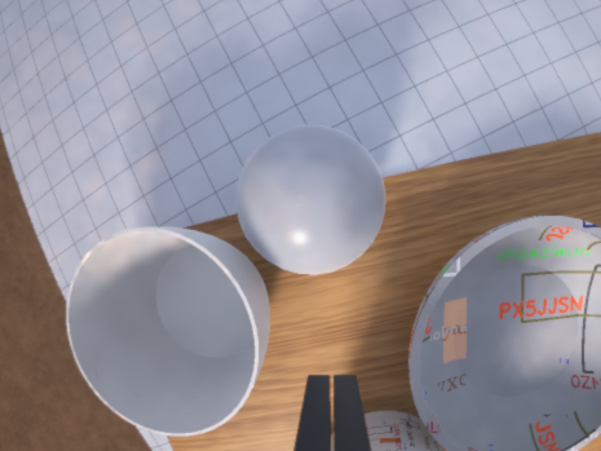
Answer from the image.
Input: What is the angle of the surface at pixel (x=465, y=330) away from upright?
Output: 90°
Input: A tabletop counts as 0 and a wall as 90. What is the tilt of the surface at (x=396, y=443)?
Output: 90°
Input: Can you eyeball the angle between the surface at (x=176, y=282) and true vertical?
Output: 90°
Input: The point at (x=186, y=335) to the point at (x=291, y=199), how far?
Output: 4.9 in
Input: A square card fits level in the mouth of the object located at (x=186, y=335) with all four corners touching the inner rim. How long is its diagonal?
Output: 3.5 in
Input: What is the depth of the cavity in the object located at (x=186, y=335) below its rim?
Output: 2.7 in
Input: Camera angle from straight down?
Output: 9°
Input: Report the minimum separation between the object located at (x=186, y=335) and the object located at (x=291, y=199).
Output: 0.3 in
